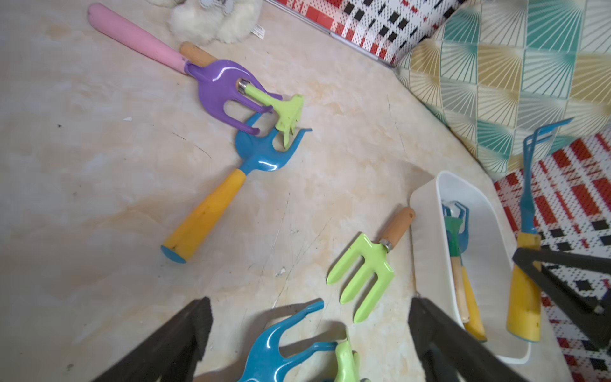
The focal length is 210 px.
tool tip to the blue-capped yellow handle at <525, 292>, distance please
Answer:
26.2 centimetres
